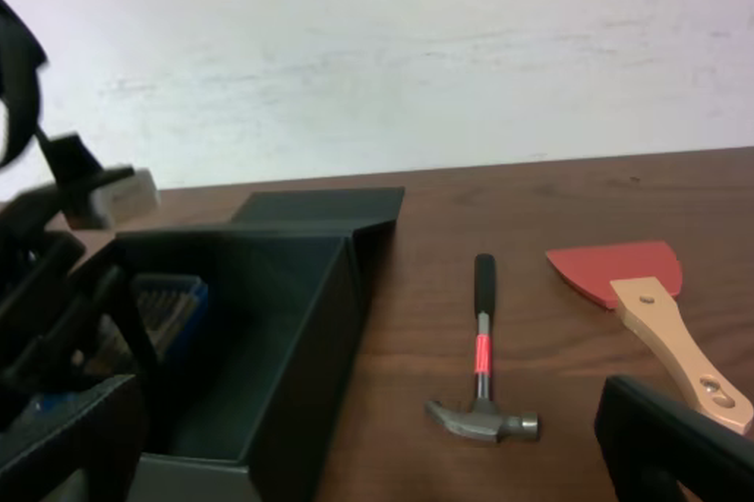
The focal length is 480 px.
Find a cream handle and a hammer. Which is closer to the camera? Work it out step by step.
Cream handle: at (650, 315), depth ≈ 31.5 cm
Hammer: at (480, 425), depth ≈ 26.8 cm
Compare the depths: 26.8 < 31.5
Closer: hammer
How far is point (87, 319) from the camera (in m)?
0.222
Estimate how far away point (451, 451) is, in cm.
26.8
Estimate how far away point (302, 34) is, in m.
0.541
